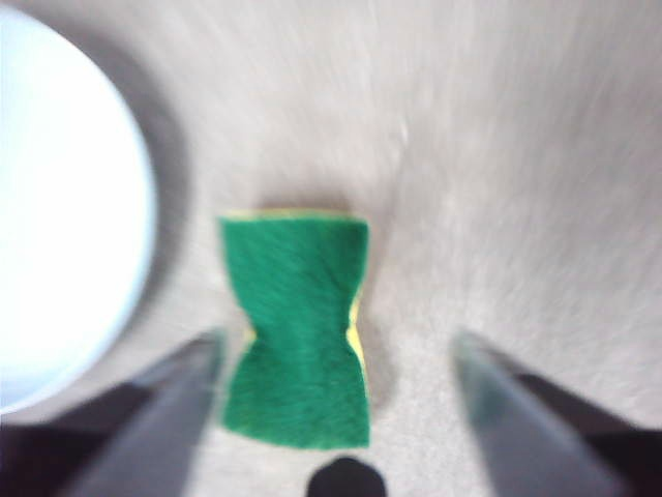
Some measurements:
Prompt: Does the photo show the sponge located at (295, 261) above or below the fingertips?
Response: above

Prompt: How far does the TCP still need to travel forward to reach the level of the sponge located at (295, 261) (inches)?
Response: 2.6

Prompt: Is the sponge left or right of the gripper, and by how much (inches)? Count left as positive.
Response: +0.7

